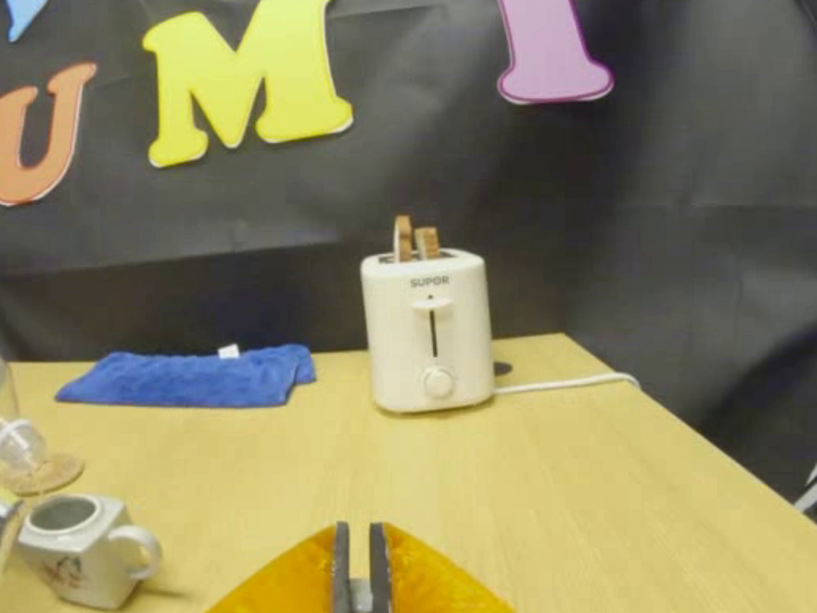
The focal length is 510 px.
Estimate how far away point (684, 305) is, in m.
0.60
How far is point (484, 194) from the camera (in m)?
0.66
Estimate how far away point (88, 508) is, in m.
0.23
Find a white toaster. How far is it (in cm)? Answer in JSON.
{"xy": [429, 291], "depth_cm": 46.9}
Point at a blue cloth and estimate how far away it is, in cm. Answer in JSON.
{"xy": [132, 378], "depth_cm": 64.7}
